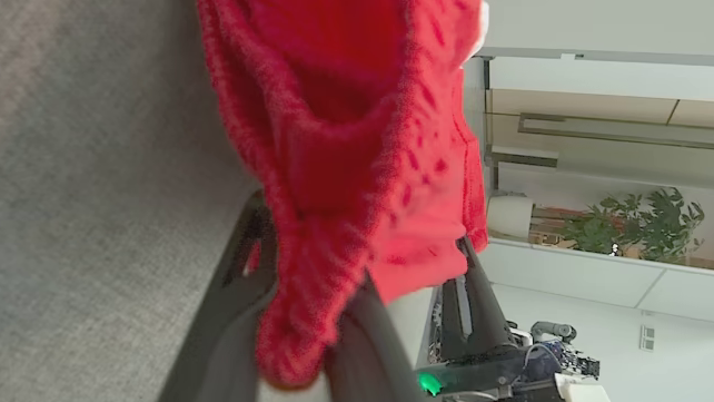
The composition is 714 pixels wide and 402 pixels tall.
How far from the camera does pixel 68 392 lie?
0.12 m

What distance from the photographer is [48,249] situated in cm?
9.8

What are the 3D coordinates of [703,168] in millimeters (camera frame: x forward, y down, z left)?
(3603, -200, -2081)

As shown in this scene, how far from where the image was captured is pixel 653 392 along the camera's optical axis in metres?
3.13

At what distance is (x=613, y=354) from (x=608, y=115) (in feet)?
4.50

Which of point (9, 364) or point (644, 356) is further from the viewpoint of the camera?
point (644, 356)

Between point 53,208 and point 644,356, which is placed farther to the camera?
point 644,356

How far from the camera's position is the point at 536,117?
11.846ft

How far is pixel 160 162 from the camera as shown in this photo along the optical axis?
11.8cm

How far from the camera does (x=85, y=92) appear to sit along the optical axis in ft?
0.31

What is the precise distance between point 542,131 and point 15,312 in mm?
3808

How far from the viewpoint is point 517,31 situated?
88.3cm

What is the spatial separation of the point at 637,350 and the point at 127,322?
3.58 metres

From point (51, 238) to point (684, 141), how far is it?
3.91 metres

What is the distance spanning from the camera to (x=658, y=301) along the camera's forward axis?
3196 millimetres

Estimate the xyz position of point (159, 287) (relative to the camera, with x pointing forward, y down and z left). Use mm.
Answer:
(132, 22, 49)

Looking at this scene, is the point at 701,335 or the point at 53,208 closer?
the point at 53,208

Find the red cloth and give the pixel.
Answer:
[339,72]
